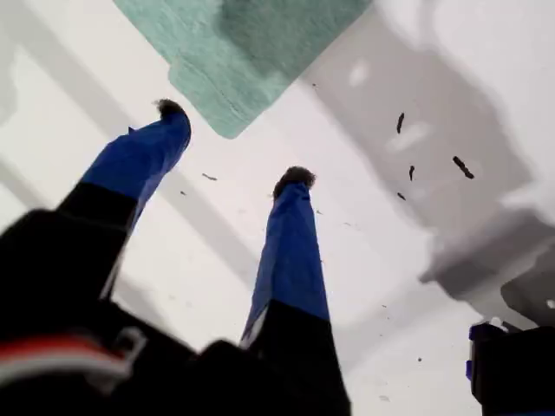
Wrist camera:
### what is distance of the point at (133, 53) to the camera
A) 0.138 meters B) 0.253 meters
B)

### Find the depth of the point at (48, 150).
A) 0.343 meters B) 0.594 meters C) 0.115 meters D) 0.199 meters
A)

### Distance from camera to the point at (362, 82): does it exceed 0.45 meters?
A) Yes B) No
B)

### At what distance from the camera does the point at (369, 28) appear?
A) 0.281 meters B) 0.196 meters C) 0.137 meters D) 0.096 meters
B)

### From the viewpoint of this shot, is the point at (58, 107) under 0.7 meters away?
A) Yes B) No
A)

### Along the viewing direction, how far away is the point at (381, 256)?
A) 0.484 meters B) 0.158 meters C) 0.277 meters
C)

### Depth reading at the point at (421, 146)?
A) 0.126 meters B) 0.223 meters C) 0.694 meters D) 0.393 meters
B)

